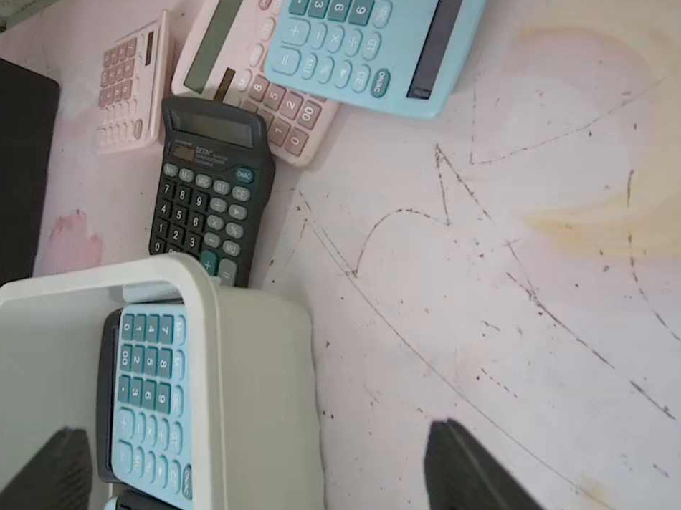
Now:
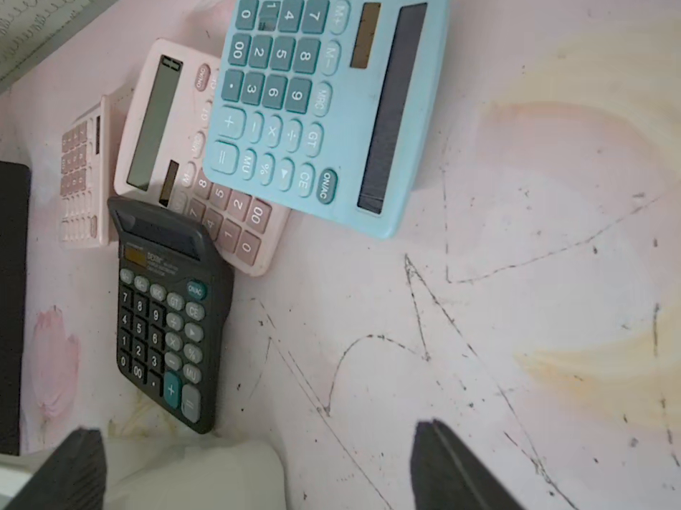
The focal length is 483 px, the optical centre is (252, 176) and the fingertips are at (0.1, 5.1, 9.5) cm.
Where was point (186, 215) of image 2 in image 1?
[244, 109]
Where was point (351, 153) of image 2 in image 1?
[405, 57]
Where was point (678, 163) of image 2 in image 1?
[657, 70]
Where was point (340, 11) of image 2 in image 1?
out of view
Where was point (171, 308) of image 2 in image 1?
[216, 193]
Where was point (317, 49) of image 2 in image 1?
out of view
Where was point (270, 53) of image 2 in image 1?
out of view
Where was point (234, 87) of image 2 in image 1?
[302, 3]
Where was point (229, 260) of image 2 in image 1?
[276, 153]
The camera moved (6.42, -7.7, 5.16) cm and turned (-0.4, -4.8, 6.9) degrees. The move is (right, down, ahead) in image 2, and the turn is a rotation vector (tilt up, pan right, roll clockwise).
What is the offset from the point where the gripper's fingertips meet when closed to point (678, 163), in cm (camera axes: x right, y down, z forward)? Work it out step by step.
Same point in image 1: (657, 70)
Lens distortion: small
Corrected for the turn = (657, 70) rotated by (0.4, 4.8, -6.9) degrees = (714, 4)
Parallax in y = 4 − 163 = -159 px
Pixels from centre = 4 − 176 = -172 px
Depth = (focal length × move down − pixels from centre × move ahead) / parallax = (483 × (-7.7) − (-172) × 5.16) / (-159) = (-3719.1 − (-887.52)) / (-159) = -2831.58 / (-159) = 17.8 cm
Right of the camera = (x − centre x) × depth / focal length = (678 − 252) × 17.8 / 483 = 15.7 cm
Down from the camera = (y − centre y) × depth / focal length = (163 − 176) × 17.8 / 483 = -0.5 cm
From the fingertips = (right, down, depth) − fingertips = (15.7, -0.5, 17.8) − (0.1, 5.1, 9.5) = (15.6, -5.6, 8.3) cm
Between the fingers? no
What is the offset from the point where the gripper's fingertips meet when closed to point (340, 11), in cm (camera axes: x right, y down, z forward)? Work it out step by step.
Same point in image 1: out of view, so can't triangulate
Depth by eye ≈ 26.5 cm
Right of the camera ≈ 4.8 cm
Down from the camera ≈ -8.4 cm
From the fingertips = (right, down, depth) − fingertips = (4.8, -8.4, 26.5) − (0.1, 5.1, 9.5) = (4.7, -13.5, 17.0) cm
Between the fingers? no
